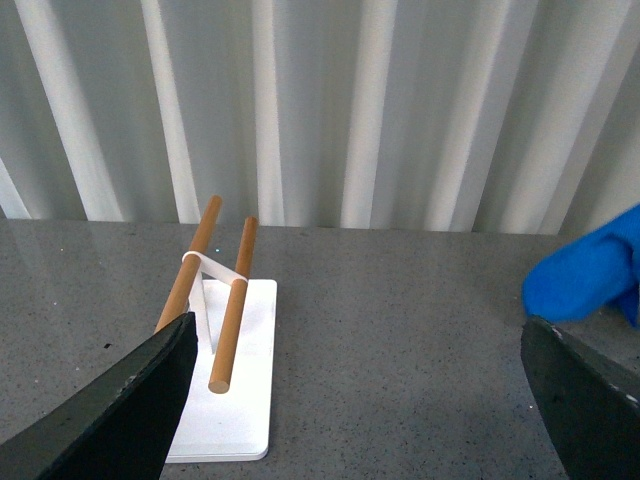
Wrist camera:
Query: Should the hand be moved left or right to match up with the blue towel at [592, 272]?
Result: Right
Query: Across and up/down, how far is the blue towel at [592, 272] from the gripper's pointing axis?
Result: Right: 29.5 centimeters, then down: 17.6 centimeters
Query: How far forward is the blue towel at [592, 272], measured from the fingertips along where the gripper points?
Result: 28.8 centimeters
